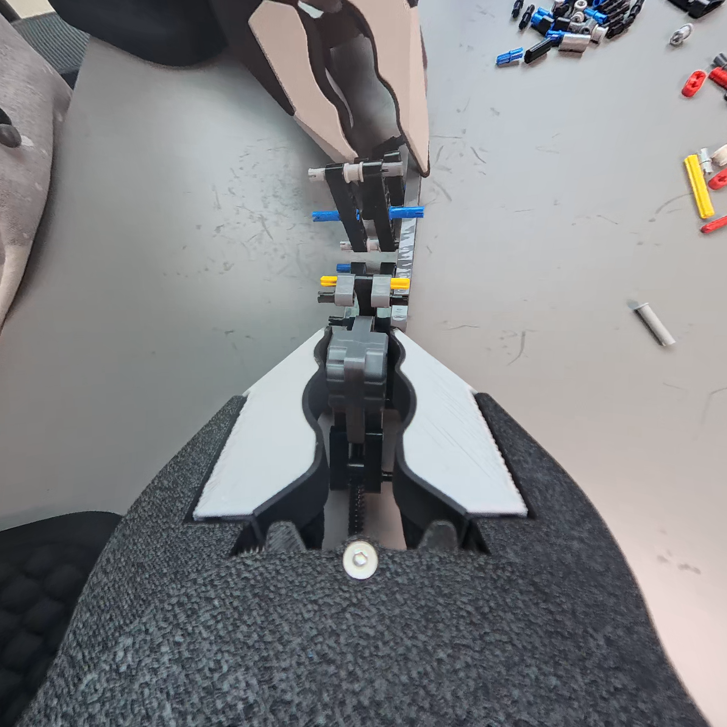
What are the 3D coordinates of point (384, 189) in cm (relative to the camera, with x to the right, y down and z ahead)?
(0.9, -7.3, 12.8)

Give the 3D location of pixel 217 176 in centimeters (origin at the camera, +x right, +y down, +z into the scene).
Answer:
(-9.9, -12.7, 20.7)

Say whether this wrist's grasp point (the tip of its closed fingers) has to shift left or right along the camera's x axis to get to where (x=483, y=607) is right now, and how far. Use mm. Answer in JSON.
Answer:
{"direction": "right", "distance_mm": 18}

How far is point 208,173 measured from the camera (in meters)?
0.21

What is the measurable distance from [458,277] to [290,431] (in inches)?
5.50

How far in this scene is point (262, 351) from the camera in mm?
179

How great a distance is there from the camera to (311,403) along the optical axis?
96 millimetres

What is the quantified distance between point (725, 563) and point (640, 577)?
3.7 centimetres

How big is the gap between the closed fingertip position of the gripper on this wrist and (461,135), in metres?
0.15

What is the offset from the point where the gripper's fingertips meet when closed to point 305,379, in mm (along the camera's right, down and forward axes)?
(-19, 20, -52)

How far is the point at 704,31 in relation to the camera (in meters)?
0.20

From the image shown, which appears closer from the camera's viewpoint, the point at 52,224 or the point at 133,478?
the point at 133,478

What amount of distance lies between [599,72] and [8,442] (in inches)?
16.98

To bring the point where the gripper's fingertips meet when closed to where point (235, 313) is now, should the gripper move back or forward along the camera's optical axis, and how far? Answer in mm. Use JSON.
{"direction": "forward", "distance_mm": 33}

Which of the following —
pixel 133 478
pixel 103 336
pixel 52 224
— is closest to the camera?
pixel 133 478

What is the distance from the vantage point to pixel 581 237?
176mm

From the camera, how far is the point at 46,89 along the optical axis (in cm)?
21.1

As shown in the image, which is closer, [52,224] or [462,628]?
[462,628]

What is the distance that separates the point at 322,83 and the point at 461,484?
20.7 centimetres

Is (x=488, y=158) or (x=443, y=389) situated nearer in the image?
(x=443, y=389)

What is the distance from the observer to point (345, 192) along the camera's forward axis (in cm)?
13.0

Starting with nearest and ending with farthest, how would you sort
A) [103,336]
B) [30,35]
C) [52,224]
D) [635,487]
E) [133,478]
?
[635,487] → [133,478] → [103,336] → [52,224] → [30,35]

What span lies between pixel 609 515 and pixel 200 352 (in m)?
0.23

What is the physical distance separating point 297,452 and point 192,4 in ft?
1.08

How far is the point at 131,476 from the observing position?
0.17 m

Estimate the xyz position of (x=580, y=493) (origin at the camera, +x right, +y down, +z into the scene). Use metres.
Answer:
(0.047, 0.028, 0.067)

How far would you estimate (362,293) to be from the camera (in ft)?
0.45
